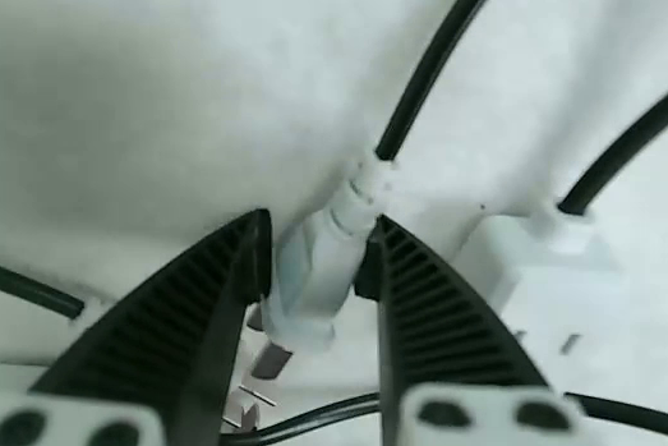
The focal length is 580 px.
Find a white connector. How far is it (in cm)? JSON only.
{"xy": [318, 260], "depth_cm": 11.0}
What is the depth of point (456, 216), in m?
0.12
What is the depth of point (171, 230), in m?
0.12
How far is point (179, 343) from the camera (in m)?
0.09
